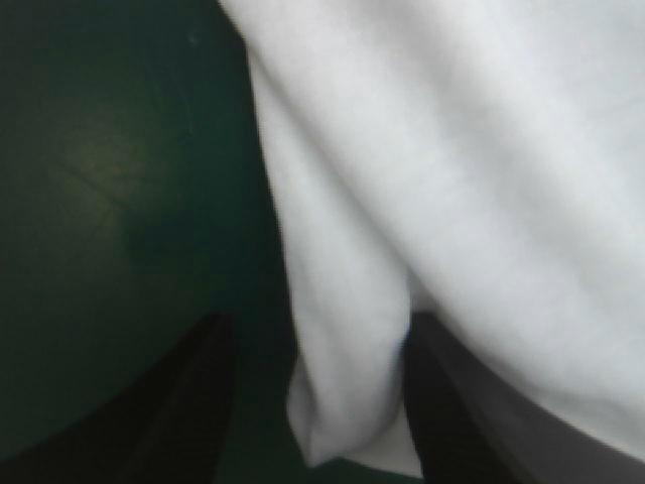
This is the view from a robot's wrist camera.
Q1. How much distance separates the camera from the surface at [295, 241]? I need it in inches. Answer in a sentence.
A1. The range from the camera to the surface at [295, 241] is 4.0 in.

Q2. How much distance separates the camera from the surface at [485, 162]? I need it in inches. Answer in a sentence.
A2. The range from the camera to the surface at [485, 162] is 3.8 in.

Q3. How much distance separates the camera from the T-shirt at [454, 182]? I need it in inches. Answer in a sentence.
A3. The range from the camera to the T-shirt at [454, 182] is 3.8 in.

